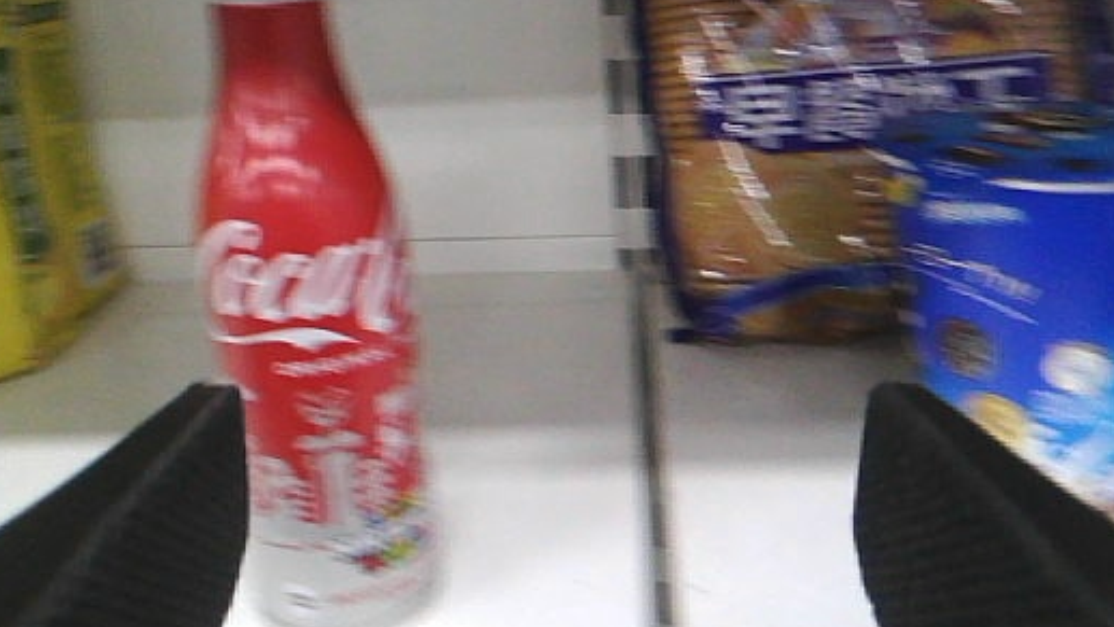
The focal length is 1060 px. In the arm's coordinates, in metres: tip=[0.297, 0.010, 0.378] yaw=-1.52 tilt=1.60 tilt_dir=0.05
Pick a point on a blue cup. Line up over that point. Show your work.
Blue cup: at (1050, 294)
Spot straight below the gripper: below the picture
Gap right in the picture: about 0.133 m
Gap up in the picture: about 0.158 m
Picture right, in the arm's axes = (cos(yaw), sin(yaw)) = (cos(-1.52), sin(-1.52)) = (0.051, -0.999)
Picture up, in the arm's axes = (-sin(yaw), cos(yaw)) = (0.999, 0.051)
Move = gap right * picture right + gap up * picture up = 0.133 * (0.051, -0.999) + 0.158 * (0.999, 0.051) = (0.165, -0.125) m
Goal = tip + move = (0.297, 0.010) + (0.165, -0.125) = (0.462, -0.115) m
Length of the move = sqrt(0.165^2 + (-0.125)^2) = 0.207 m
Already lined up (within 0.02 m)? 0.207 >= 0.02, so no
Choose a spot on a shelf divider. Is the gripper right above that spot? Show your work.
Shelf divider: at (632, 253)
Spot straight below the gripper: below the picture
Gap right in the picture: about 0.040 m
Gap up in the picture: about 0.404 m
Picture right, in the arm's axes = (cos(yaw), sin(yaw)) = (cos(-1.52), sin(-1.52)) = (0.051, -0.999)
Picture up, in the arm's axes = (-sin(yaw), cos(yaw)) = (0.999, 0.051)
Move = gap right * picture right + gap up * picture up = 0.040 * (0.051, -0.999) + 0.404 * (0.999, 0.051) = (0.406, -0.019) m
Goal = tip + move = (0.297, 0.010) + (0.406, -0.019) = (0.703, -0.009) m
Length of the move = sqrt(0.406^2 + (-0.019)^2) = 0.406 m
Lined up (within 0.02 m)? 0.406 >= 0.02, so no
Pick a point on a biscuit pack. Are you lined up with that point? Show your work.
Biscuit pack: at (837, 76)
Spot straight below the gripper: below the picture
Gap right in the picture: about 0.115 m
Gap up in the picture: about 0.310 m
Picture right, in the arm's axes = (cos(yaw), sin(yaw)) = (cos(-1.52), sin(-1.52)) = (0.051, -0.999)
Picture up, in the arm's axes = (-sin(yaw), cos(yaw)) = (0.999, 0.051)
Move = gap right * picture right + gap up * picture up = 0.115 * (0.051, -0.999) + 0.310 * (0.999, 0.051) = (0.316, -0.099) m
Goal = tip + move = (0.297, 0.010) + (0.316, -0.099) = (0.613, -0.089) m
Length of the move = sqrt(0.316^2 + (-0.099)^2) = 0.331 m
Lined up (within 0.02 m)? 0.331 >= 0.02, so no
